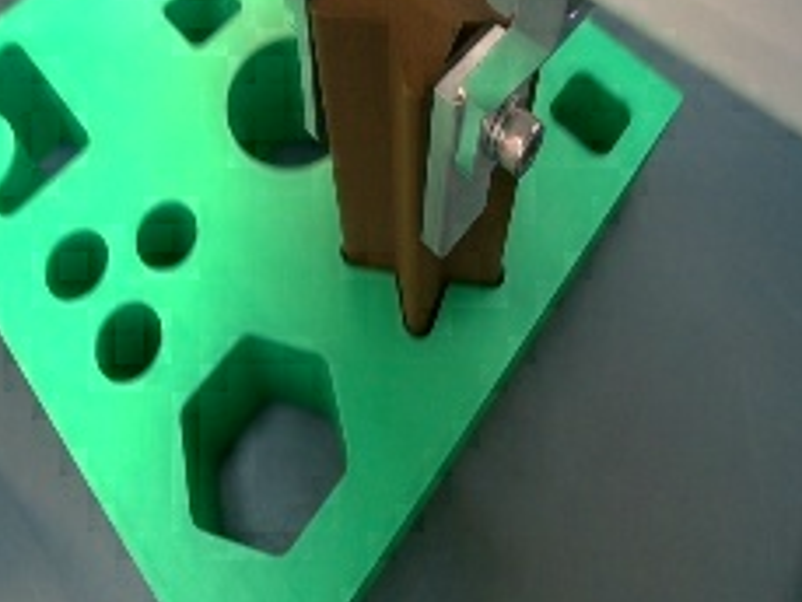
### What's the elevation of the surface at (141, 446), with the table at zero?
Its height is 5.0 centimetres.

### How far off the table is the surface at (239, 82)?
It's 4.4 centimetres up.

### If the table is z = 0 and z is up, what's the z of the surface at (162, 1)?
Its height is 4.9 centimetres.

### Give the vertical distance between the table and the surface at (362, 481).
It's 4.9 centimetres up.

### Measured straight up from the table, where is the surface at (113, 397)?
It's 5.0 centimetres up.

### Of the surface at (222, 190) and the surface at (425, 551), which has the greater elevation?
The surface at (222, 190) is higher.

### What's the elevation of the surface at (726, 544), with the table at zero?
Its height is 0.0 centimetres.

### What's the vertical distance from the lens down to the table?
It's 21.7 centimetres up.

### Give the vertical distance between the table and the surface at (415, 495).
Its height is 4.9 centimetres.

